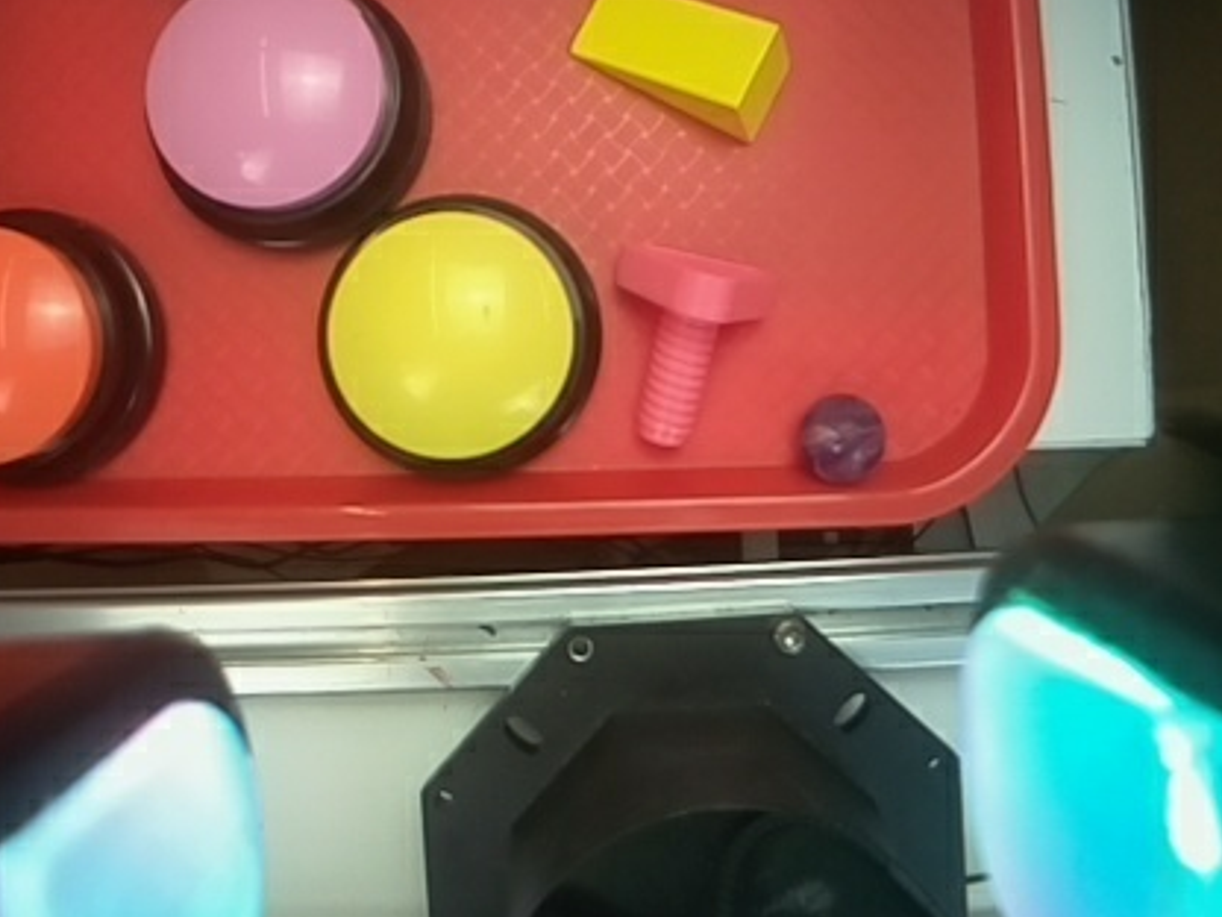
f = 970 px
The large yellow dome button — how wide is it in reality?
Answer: about 81 millimetres
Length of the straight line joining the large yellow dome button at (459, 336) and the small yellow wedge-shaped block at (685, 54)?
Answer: about 109 millimetres
